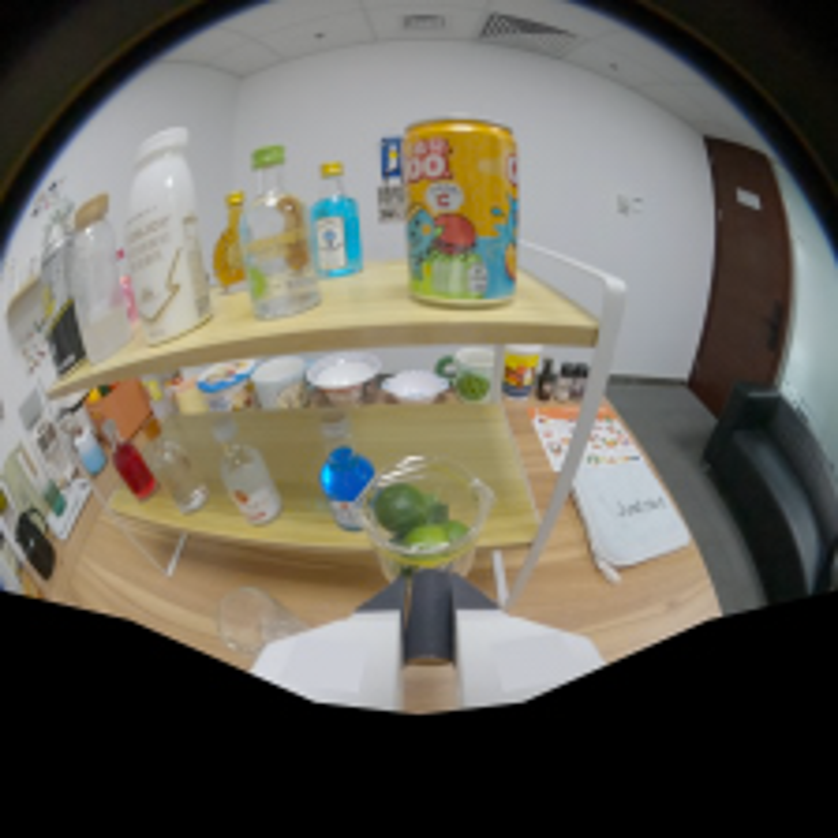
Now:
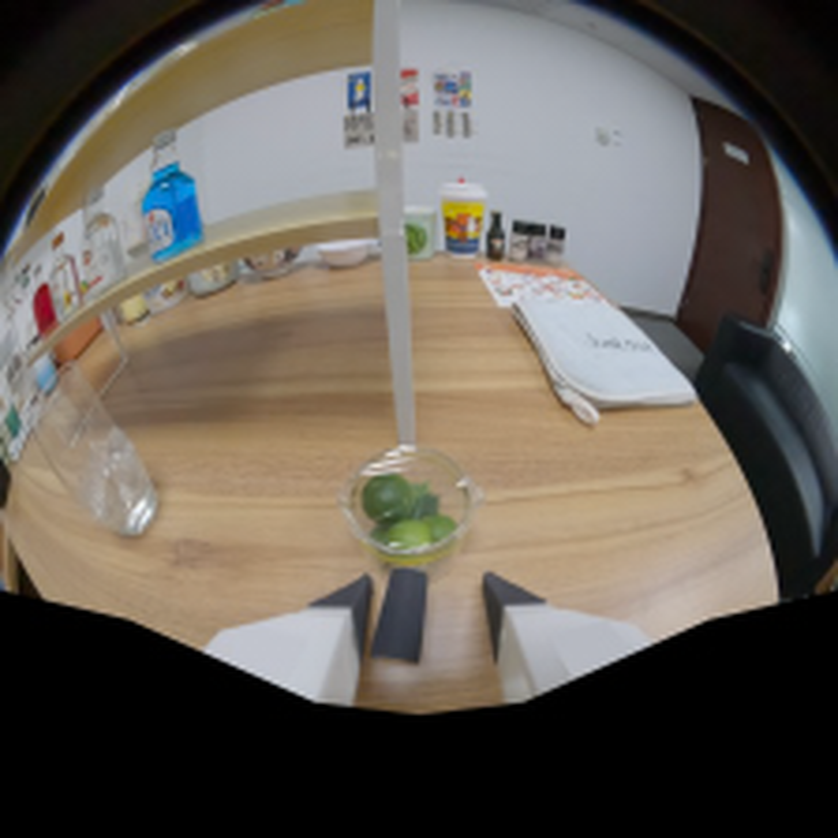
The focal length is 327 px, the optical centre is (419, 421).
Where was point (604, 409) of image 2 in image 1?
[623, 570]
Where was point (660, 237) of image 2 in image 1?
[675, 304]
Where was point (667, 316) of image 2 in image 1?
[681, 380]
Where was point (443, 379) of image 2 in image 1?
[521, 554]
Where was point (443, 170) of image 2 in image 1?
hidden
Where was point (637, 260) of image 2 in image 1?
[654, 330]
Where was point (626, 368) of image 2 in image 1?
[642, 533]
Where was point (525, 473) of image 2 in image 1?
[572, 621]
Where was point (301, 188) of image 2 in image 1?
hidden
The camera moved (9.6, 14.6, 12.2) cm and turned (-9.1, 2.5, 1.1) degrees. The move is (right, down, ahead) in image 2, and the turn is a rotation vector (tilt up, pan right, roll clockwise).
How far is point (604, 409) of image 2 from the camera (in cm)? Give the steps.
Match in image 1: (623, 570)
Lens distortion: too large to triangulate
Depth by eye: about 26.4 cm
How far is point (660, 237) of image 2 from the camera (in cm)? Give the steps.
Match in image 1: (675, 304)
Lens distortion: too large to triangulate
Depth by eye: about 158.4 cm
